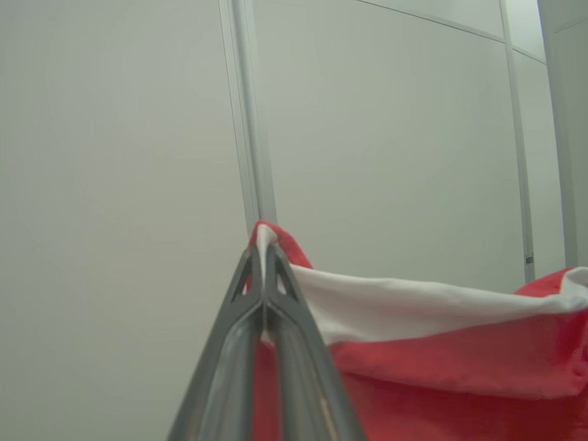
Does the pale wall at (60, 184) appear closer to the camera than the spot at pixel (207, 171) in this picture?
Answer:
yes
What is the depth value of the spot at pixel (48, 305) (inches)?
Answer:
16.5
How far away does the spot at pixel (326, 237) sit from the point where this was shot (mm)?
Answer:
709
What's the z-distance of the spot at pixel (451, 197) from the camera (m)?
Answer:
0.943
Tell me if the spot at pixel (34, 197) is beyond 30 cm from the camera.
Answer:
yes
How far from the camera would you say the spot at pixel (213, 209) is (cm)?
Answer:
56.9
